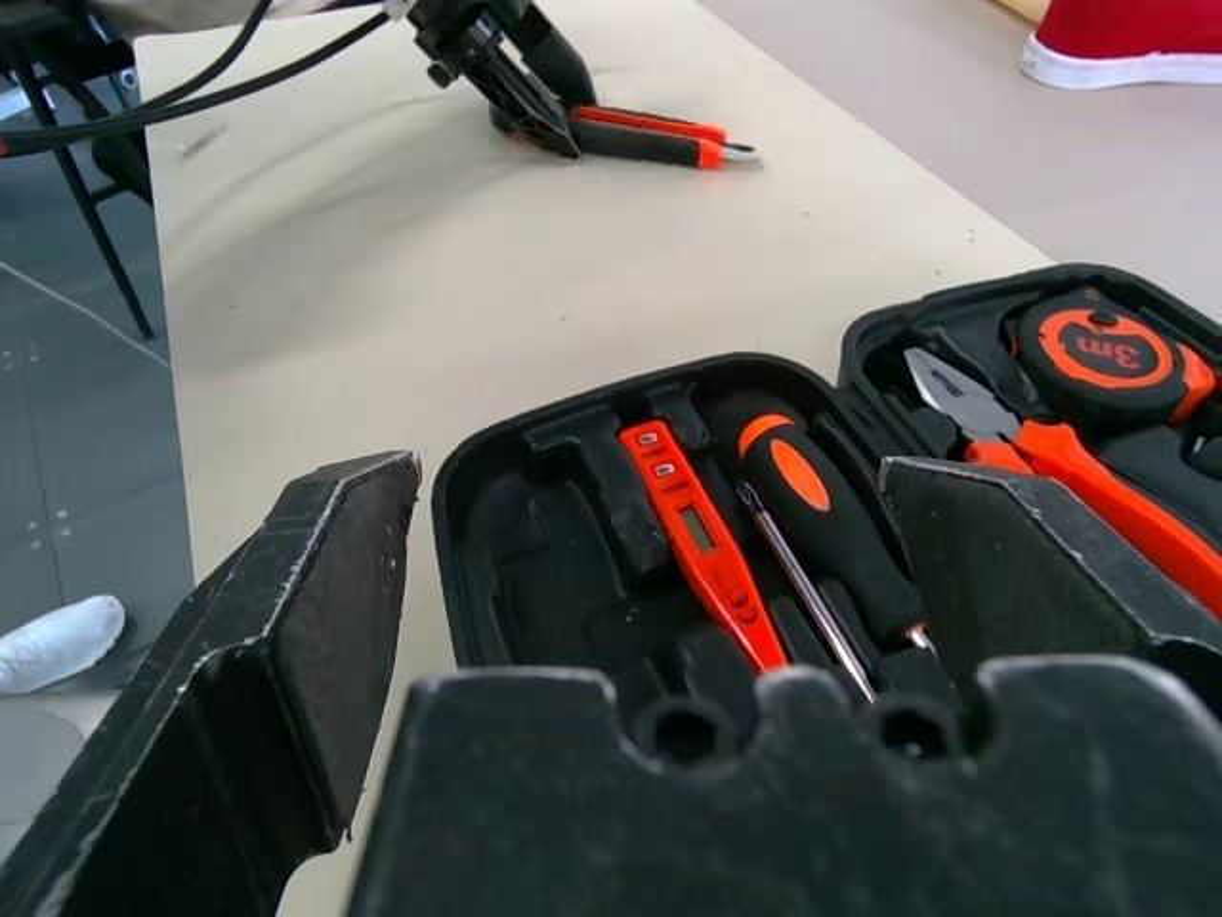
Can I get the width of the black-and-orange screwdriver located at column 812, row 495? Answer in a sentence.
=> It's about 0.025 m across.
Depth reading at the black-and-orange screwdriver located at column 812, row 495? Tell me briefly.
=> 0.233 m, roughly.
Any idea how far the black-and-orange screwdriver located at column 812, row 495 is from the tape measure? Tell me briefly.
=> About 0.125 m.
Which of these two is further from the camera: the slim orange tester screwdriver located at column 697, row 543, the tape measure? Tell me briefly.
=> The tape measure, by depth.
